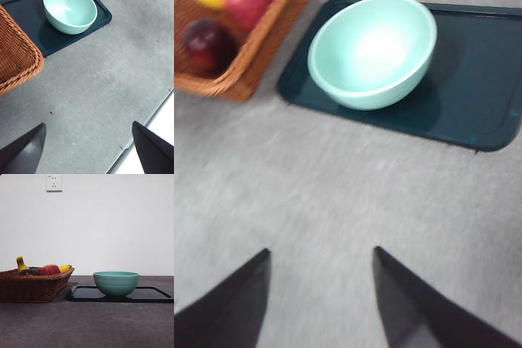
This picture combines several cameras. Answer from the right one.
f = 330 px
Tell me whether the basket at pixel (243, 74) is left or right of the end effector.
I'd say left.
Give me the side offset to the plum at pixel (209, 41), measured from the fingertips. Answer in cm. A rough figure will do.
Should be 14 cm to the left.
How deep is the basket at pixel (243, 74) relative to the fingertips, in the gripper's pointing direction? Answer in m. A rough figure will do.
0.30 m forward.
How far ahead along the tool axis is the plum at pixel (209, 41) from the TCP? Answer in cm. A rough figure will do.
Estimated 35 cm.
